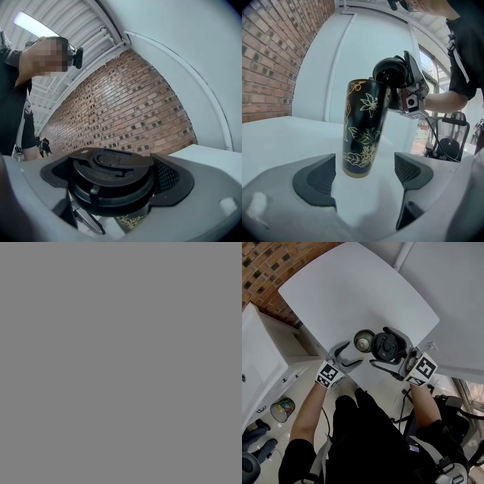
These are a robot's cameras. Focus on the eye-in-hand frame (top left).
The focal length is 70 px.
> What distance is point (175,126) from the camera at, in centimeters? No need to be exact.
roughly 62 centimeters
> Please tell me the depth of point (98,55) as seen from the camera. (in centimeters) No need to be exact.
roughly 127 centimeters
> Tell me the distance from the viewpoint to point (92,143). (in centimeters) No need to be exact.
roughly 95 centimeters
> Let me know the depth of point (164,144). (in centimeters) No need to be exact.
roughly 63 centimeters
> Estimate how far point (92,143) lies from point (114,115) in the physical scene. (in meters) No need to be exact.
roughly 0.51 meters
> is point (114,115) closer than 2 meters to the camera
yes
